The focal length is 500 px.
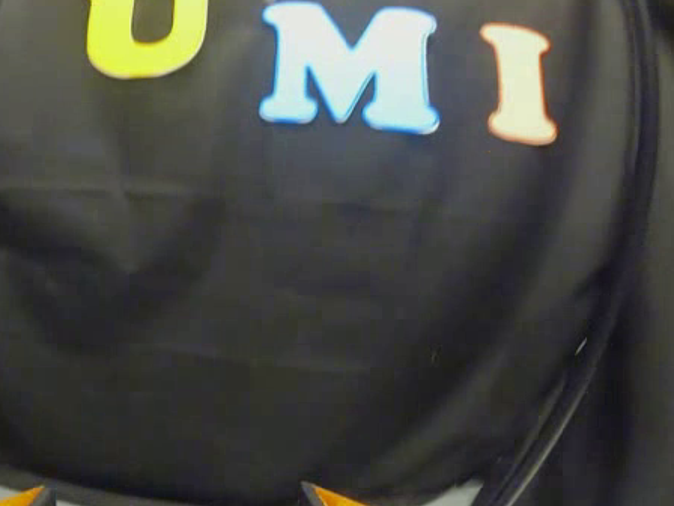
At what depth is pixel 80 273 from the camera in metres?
0.610

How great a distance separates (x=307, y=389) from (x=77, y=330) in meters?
0.356

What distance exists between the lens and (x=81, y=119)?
22.76 inches

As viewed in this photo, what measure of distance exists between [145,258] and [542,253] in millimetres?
558

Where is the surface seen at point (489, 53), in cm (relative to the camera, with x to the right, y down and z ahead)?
(23.0, -30.5, 60.0)

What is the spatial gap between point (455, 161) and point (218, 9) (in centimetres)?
38.3

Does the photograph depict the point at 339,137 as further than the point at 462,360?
No

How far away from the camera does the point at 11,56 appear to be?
539mm

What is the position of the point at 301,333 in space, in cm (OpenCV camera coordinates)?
(-4.7, 12.5, 66.0)

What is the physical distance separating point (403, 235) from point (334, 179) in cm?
12.4

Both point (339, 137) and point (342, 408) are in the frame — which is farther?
point (342, 408)

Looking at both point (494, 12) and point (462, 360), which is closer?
point (494, 12)

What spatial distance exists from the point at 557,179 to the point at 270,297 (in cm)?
44.9

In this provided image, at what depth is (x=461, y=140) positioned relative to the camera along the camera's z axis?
628mm

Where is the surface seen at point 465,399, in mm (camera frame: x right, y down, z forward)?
(215, 249, 717)

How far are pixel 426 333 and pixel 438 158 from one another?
27.3cm

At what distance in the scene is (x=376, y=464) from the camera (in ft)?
2.413

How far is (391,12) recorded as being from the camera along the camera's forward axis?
1.911ft

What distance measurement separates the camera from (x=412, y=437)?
729 mm

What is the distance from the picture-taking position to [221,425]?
673 mm

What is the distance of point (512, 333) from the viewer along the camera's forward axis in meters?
0.691
